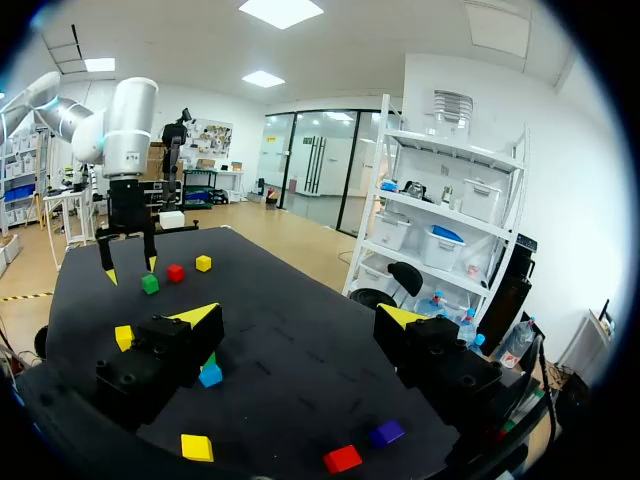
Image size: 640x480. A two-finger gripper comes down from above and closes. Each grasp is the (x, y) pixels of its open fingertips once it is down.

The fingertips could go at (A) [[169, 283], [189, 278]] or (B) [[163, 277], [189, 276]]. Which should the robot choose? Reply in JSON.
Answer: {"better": "B", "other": "slips"}

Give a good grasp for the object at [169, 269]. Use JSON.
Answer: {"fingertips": [[164, 277], [188, 275]]}

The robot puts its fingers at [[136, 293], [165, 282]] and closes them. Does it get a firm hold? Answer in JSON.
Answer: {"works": true}

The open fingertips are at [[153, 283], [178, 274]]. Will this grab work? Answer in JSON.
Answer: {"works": false, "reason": "finger_hits_object"}

